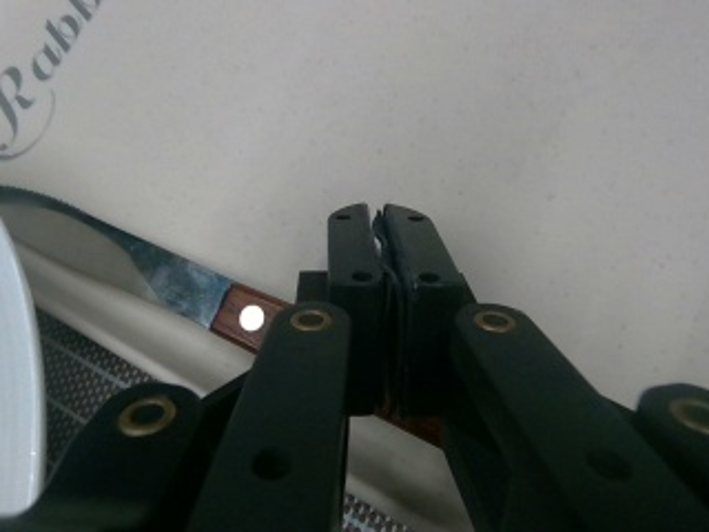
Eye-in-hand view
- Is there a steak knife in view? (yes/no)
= yes
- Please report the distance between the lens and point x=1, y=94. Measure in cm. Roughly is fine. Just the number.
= 15
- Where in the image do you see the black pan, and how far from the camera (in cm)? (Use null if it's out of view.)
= null
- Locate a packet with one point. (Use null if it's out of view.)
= null
